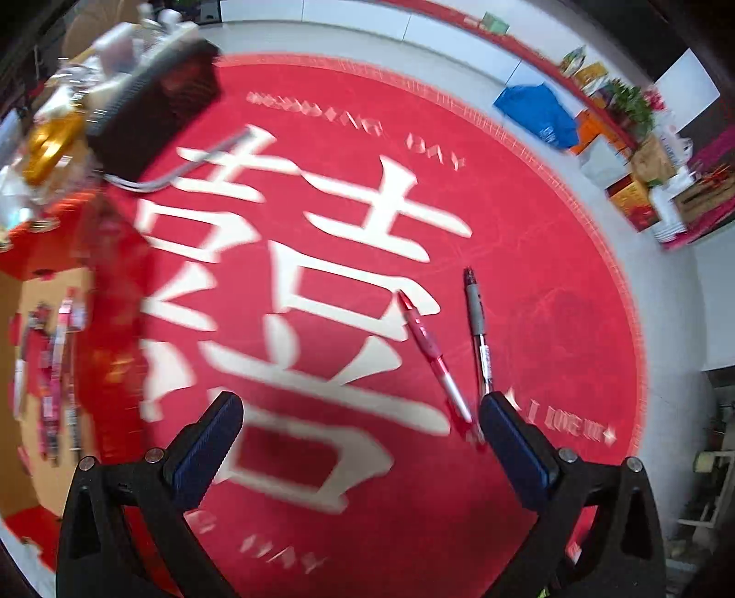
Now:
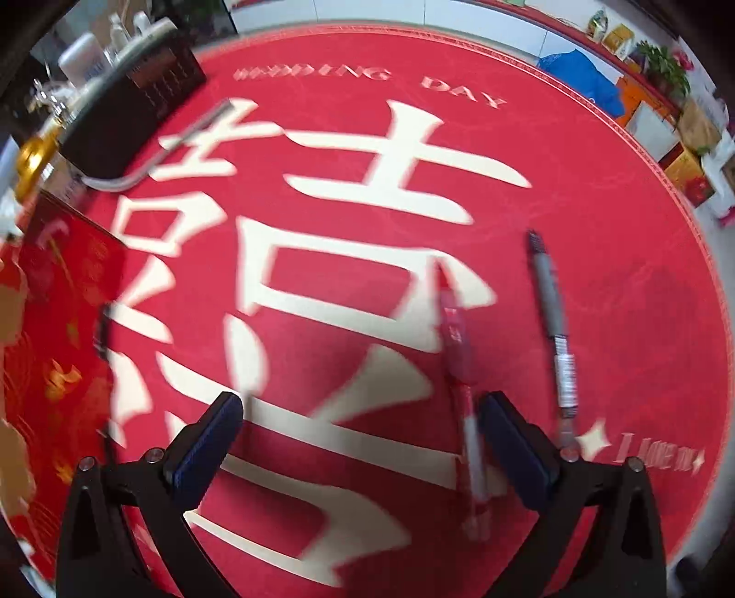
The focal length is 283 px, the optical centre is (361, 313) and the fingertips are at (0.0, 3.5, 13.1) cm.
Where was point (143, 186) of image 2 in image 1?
[166, 192]
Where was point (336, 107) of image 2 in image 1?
[342, 157]
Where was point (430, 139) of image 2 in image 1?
[408, 195]
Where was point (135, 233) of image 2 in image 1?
[166, 237]
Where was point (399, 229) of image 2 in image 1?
[384, 263]
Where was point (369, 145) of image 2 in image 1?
[366, 196]
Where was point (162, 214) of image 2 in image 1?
[195, 224]
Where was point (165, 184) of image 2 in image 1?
[192, 196]
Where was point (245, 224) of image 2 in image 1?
[277, 246]
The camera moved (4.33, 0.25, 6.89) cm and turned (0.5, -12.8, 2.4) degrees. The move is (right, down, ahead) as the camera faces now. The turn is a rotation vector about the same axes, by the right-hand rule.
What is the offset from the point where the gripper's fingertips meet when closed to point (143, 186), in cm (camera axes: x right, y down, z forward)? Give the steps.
Same point in image 1: (166, 192)
Lens distortion: too large to triangulate
Depth by eye ≈ 15.8 cm
Right of the camera ≈ -17.3 cm
Down from the camera ≈ -10.1 cm
Offset = (right, down, depth) − fingertips = (-17.3, -10.1, 15.8) − (0.0, 3.5, 13.1) = (-17.3, -13.6, 2.7) cm
Between the fingers? no
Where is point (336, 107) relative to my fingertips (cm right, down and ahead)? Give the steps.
Same point in image 1: (342, 157)
Lens distortion: large, but it mostly cancels out here
With the camera's turn undone = (342, 157) rotated by (-0.5, 12.8, -2.4) degrees = (399, 159)
Parallax in x = 399 − 336 = 63 px
Pixels from centre = 399 − 361 = 38 px
Depth = (focal length × move right − pixels from centre × move ahead) ÷ parallax = (283 × 4.33 − 38 × 6.89) ÷ 63 = (1225.39 − 261.82) ÷ 63 = 963.57 ÷ 63 = 15.3 cm
Right of the camera ≈ -1.6 cm
Down from the camera ≈ -13.8 cm
Offset = (right, down, depth) − fingertips = (-1.6, -13.8, 15.3) − (0.0, 3.5, 13.1) = (-1.6, -17.3, 2.2) cm
Between the fingers? no
